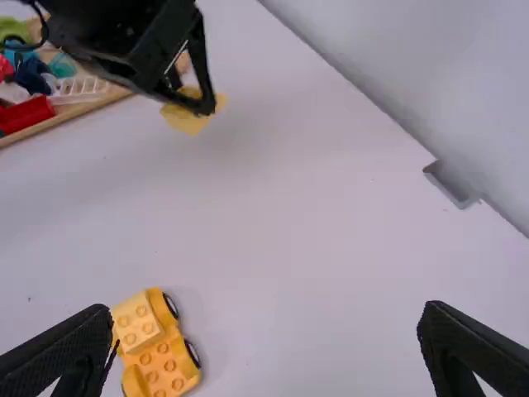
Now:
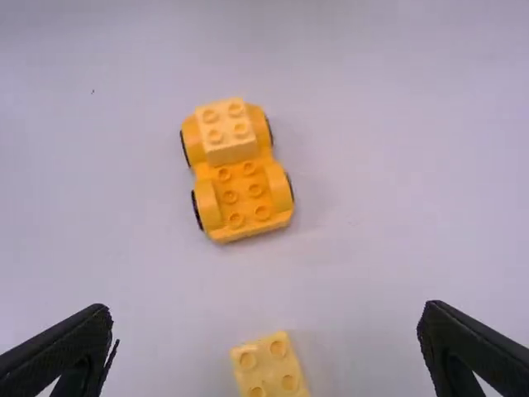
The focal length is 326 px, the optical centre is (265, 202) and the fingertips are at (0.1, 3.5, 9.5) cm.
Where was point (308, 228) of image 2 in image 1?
[215, 377]
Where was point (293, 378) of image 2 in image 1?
out of view
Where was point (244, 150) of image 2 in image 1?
[153, 339]
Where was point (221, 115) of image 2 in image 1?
[131, 318]
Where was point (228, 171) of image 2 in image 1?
[147, 355]
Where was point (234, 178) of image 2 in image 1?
[152, 358]
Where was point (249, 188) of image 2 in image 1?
[164, 365]
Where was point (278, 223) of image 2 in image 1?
[190, 387]
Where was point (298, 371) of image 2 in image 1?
out of view
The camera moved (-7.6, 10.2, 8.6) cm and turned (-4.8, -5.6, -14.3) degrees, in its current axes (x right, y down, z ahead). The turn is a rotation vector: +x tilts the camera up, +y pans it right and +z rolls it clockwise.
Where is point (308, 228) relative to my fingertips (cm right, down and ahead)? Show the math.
Same point in image 1: (215, 377)
Lens distortion: small
With the camera's turn undone = (215, 377) rotated by (4.8, 5.6, 14.3) degrees = (212, 328)
Disparity in y = 328 - 228 = 100 px
Pixels from centre = 328 - 202 = 126 px
Depth = (focal length * move down - pixels from centre * move ahead) / disparity = (326 * 10.2 - 126 * 8.6) / 100 = (3325.2 - 1083.6) / 100 = 2241.6 / 100 = 22.4 cm
Right of the camera = (x - centre x) * depth / focal length = (308 - 265) * 22.4 / 326 = 3.0 cm
Down from the camera = (y - centre y) * depth / focal length = (228 - 202) * 22.4 / 326 = 1.8 cm
From the fingertips = (right, down, depth) - fingertips = (3.0, 1.8, 22.4) - (0.1, 3.5, 9.5) = (2.9, -1.7, 12.9) cm
Is that point where the fingertips would close? no
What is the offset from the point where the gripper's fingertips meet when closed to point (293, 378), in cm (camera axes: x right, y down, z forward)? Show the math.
Same point in image 1: out of view, so can't triangulate
Estimated depth: about 16.3 cm
Right of the camera = (x - centre x) * depth / focal length = (293 - 265) * 16.3 / 326 = 1.4 cm
Down from the camera = (y - centre y) * depth / focal length = (378 - 202) * 16.3 / 326 = 8.8 cm
From the fingertips = (right, down, depth) - fingertips = (1.4, 8.8, 16.3) - (0.1, 3.5, 9.5) = (1.3, 5.3, 6.8) cm
Is that point where the fingertips would close? no
